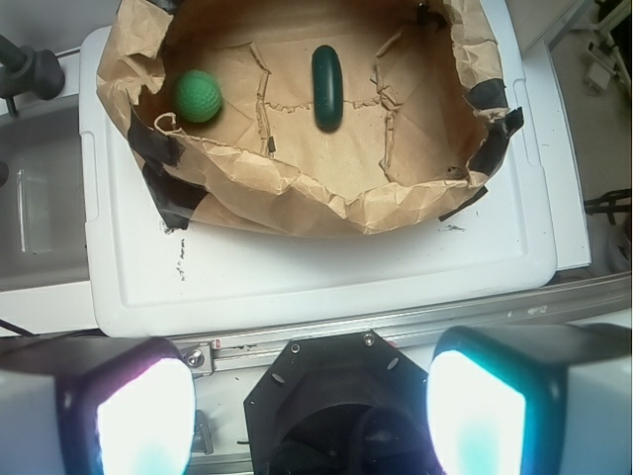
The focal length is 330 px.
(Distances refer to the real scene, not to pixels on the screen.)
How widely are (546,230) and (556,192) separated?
3.8 centimetres

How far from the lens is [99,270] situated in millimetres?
289

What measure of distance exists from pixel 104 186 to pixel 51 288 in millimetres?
113

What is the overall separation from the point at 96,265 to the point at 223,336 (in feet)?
0.437

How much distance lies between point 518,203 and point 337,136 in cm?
17.8

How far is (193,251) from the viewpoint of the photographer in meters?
0.289

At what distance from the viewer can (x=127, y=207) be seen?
29.2cm

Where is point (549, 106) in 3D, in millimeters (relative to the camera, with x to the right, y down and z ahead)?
(240, -131, 294)

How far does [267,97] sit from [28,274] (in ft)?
0.949

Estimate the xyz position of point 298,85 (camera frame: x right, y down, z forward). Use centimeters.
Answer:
(-0.2, -14.1, 29.1)

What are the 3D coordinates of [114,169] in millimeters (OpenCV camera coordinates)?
(-172, -67, 293)

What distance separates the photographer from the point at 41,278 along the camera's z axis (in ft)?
0.991

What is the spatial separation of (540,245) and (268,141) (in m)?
0.266

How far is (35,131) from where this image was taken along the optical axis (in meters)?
0.309

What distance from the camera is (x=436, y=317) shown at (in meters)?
0.285

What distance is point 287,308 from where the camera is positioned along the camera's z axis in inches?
11.25

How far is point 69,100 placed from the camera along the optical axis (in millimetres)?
309

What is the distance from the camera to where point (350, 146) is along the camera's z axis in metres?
0.289
